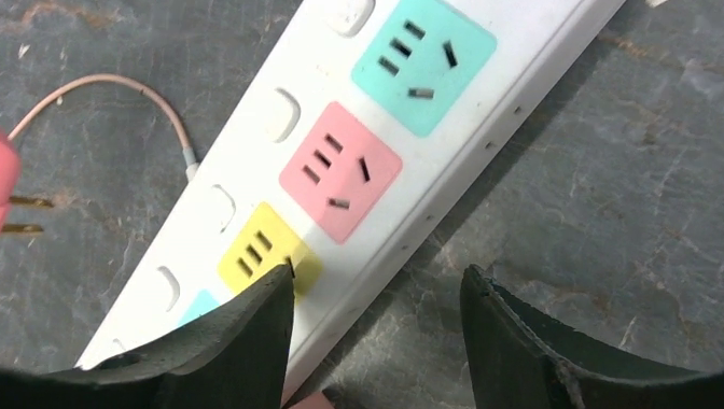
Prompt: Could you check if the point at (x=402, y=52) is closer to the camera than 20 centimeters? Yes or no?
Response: yes

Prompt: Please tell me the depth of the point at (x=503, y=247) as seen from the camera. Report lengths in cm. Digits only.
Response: 15.3

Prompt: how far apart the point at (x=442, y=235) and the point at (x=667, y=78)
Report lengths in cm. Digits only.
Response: 8.3

